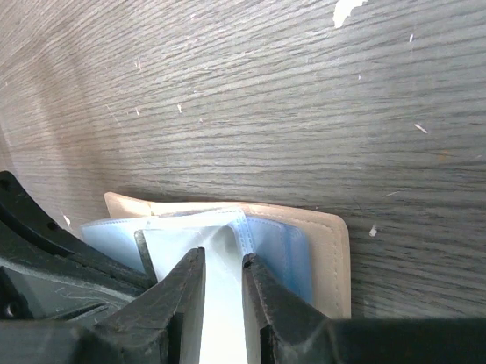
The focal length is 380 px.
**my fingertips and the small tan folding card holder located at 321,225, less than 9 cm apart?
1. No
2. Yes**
2

